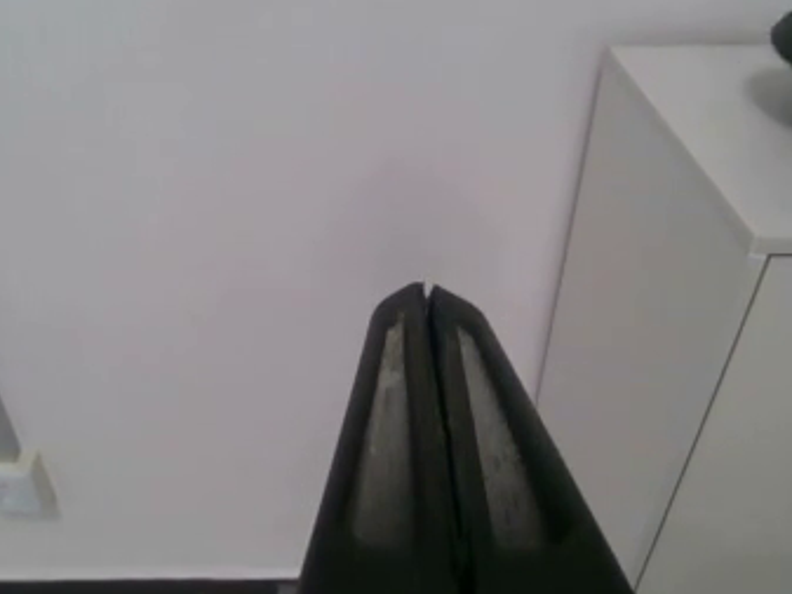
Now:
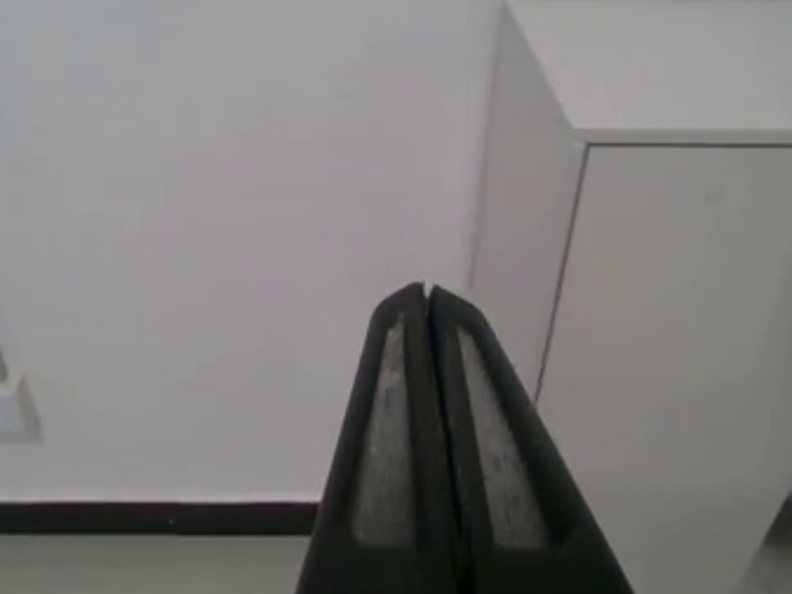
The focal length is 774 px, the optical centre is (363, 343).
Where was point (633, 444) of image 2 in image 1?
[765, 573]
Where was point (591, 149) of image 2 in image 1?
[771, 260]
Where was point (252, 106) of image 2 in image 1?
[302, 166]
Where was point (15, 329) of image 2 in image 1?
[28, 406]
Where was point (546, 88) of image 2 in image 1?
[691, 171]
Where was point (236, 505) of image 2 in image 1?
[270, 583]
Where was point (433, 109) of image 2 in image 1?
[510, 167]
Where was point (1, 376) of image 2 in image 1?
[13, 456]
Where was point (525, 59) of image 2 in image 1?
[645, 126]
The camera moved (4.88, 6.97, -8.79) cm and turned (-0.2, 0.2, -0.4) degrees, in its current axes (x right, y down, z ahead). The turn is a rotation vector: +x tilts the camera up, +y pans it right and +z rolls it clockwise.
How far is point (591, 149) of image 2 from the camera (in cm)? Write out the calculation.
In image 1: (771, 260)
Lens distortion: small
Without the rotation = (771, 260) rotated by (0.2, -0.2, 0.4) degrees = (768, 260)
Parallax in x = 768 − 591 = 177 px
Pixels from centre = 768 − 363 = 405 px
Depth = (focal length × move right − pixels from centre × move ahead) / parallax = (774 × 4.88 − 405 × (-8.79)) / 177 = (3777.12 − (-3559.95)) / 177 = 7337.07 / 177 = 41.5 cm
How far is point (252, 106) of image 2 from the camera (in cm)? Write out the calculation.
In image 1: (302, 166)
Lens distortion: small
Without the rotation = (302, 166) rotated by (0.2, -0.2, 0.4) degrees = (300, 163)
Parallax in y = 163 − 106 = 57 px
Pixels from centre = 163 − 343 = -180 px
Depth = (focal length × move down − pixels from centre × move ahead) / parallax = (774 × 6.97 − (-180) × (-8.79)) / 57 = (5394.78 − 1582.2) / 57 = 3812.58 / 57 = 66.9 cm
